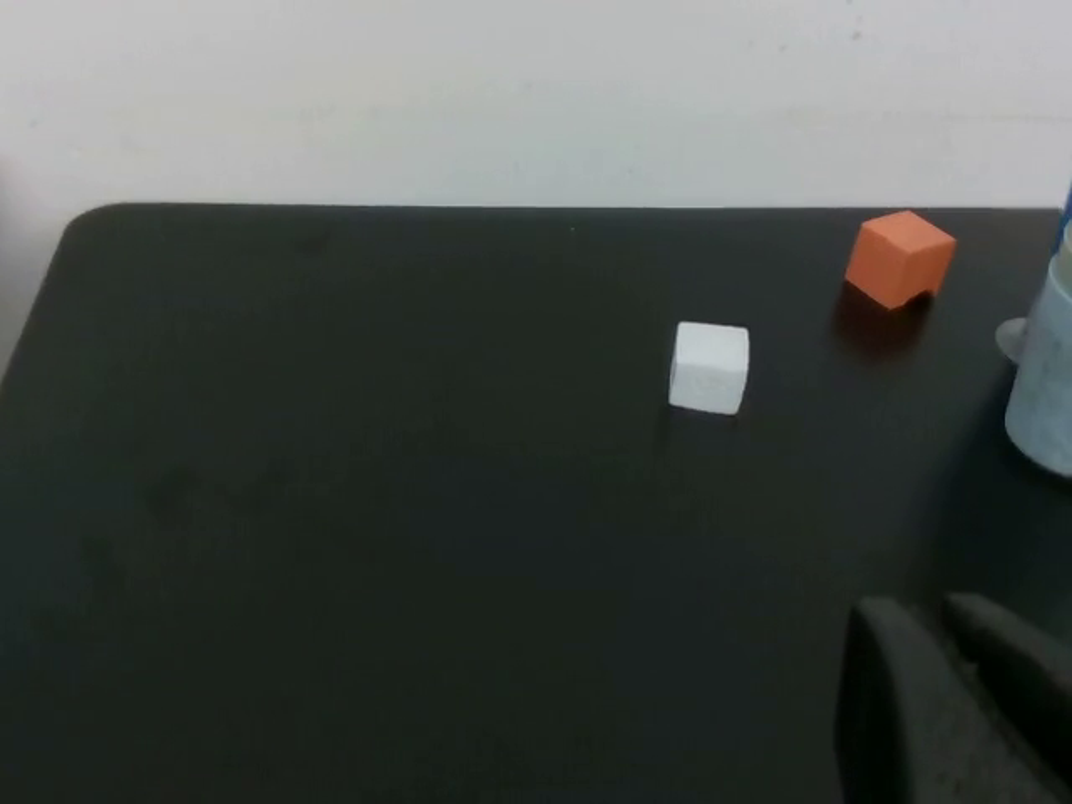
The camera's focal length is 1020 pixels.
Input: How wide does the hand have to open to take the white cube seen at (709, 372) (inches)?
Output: 1.3 in.
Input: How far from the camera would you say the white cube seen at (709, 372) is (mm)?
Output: 466 mm.
